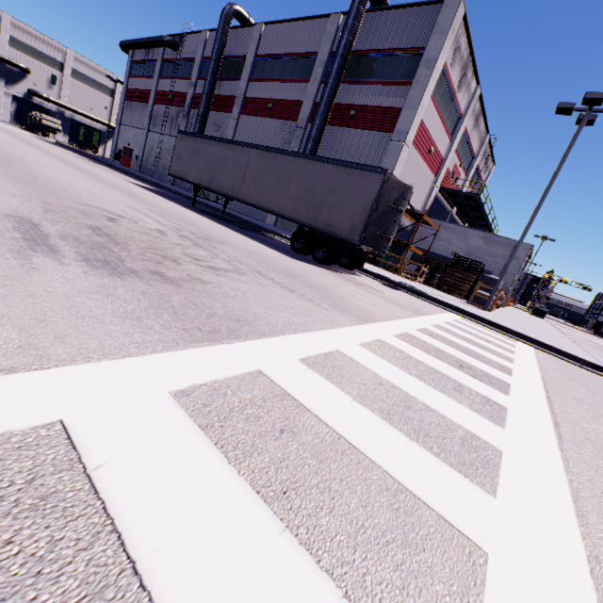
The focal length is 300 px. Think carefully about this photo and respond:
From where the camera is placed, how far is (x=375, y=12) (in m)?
19.3

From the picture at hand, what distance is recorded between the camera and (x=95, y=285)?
10.2 feet

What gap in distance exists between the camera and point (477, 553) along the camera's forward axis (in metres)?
1.61

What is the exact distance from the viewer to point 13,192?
18.7 feet

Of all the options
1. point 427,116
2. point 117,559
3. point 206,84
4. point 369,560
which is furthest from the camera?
point 206,84

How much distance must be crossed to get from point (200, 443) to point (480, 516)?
178 centimetres

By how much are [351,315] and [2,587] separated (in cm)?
524

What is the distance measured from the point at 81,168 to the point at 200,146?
6.44 meters

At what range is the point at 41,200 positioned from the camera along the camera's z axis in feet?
19.4

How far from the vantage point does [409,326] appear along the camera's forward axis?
662 centimetres

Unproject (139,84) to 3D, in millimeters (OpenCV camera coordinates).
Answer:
(-19980, -26854, 37281)

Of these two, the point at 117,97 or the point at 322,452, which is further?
the point at 117,97

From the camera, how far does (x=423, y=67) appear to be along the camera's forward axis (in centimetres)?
1733

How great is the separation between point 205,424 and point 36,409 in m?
0.84

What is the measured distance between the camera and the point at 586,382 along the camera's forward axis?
7.57 m

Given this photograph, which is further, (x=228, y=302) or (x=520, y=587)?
(x=228, y=302)

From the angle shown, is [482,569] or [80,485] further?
[482,569]

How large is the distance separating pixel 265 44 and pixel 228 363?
3126 centimetres

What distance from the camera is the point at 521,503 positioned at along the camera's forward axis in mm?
2135

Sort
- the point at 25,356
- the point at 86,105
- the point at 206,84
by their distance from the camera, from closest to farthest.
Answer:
the point at 25,356, the point at 206,84, the point at 86,105

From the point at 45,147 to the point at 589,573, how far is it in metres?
33.2

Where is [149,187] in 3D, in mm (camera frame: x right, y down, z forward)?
(-10701, -8051, 21203)

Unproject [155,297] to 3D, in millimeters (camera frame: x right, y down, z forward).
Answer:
(-1618, -47, 3352)
